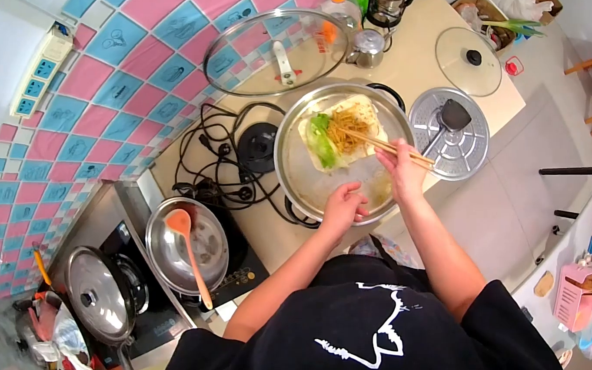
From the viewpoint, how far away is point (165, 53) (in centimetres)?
47.9

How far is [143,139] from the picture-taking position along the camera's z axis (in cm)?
69.3

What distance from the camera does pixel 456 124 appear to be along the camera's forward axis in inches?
26.86

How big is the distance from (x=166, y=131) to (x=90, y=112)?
314 millimetres

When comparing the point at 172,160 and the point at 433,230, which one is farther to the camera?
the point at 172,160

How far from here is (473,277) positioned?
324mm

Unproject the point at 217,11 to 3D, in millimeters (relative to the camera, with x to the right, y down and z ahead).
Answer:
(-171, -368, 462)

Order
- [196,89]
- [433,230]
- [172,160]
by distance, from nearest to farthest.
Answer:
[433,230] < [196,89] < [172,160]

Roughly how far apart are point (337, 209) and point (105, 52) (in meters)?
0.531

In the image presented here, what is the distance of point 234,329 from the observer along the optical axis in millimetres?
360

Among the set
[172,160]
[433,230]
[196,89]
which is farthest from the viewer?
[172,160]

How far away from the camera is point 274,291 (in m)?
0.409

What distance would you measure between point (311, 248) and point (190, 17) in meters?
0.506

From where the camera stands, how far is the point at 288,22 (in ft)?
2.038

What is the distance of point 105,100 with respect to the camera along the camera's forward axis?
1.489 feet

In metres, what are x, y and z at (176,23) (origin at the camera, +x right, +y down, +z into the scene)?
(-0.241, -0.320, 0.419)

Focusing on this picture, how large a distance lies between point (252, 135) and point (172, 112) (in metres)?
0.252

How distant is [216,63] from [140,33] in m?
0.256

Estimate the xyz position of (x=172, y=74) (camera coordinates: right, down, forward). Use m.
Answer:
(-0.299, -0.266, 0.553)

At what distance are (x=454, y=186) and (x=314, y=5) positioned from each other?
1.198 metres

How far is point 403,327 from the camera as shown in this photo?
0.233m

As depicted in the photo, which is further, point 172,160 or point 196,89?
point 172,160
